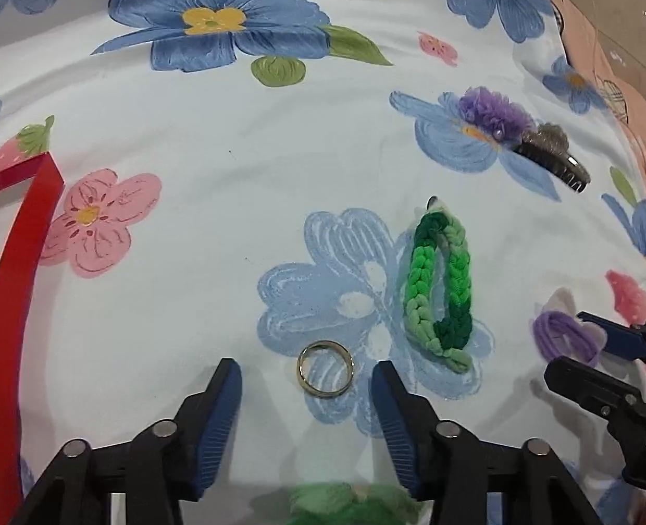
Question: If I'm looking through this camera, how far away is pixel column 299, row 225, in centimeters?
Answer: 15.7 centimeters.

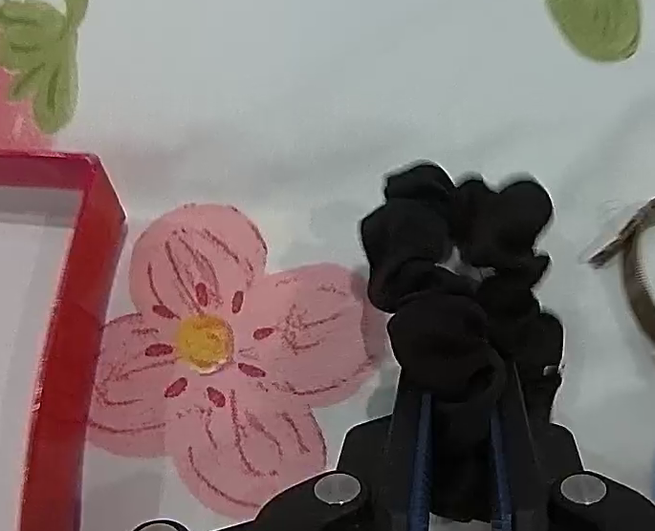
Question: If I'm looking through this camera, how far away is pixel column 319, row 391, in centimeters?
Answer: 14.4 centimeters.

